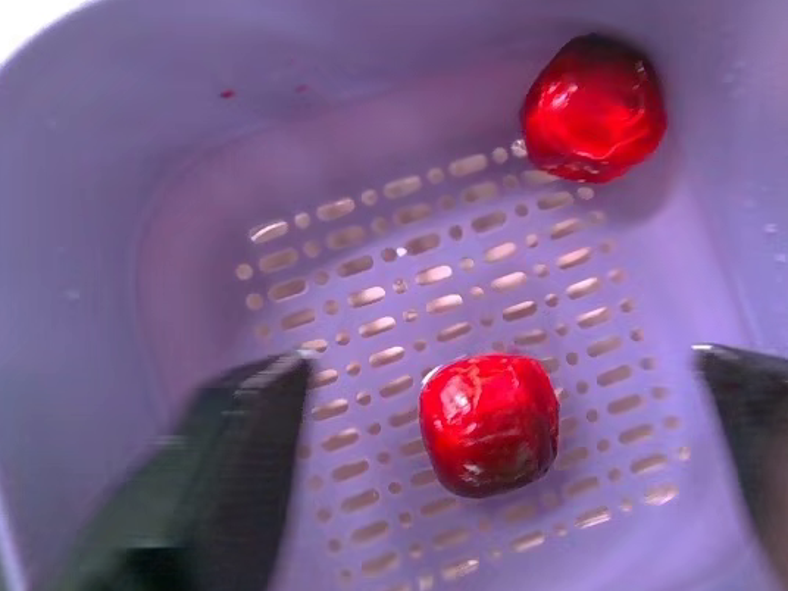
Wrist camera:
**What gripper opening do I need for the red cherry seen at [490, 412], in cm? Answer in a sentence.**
The physical width of the red cherry seen at [490, 412] comes out to 3.1 centimeters.

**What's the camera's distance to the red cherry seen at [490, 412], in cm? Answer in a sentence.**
The range from the camera to the red cherry seen at [490, 412] is 12.2 centimeters.

